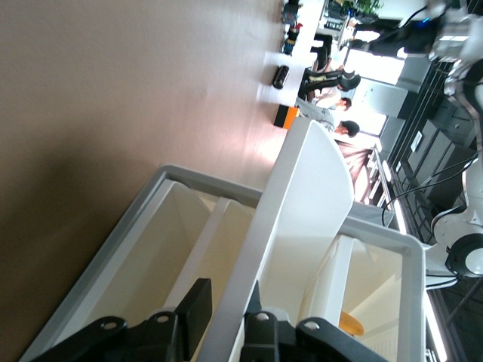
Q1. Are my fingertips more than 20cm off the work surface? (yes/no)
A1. no

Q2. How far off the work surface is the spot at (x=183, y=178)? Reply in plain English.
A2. It's 3.7cm up.

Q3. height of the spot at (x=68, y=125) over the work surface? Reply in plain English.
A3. It's 0.0cm up.

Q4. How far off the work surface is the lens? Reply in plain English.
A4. It's 16.2cm up.

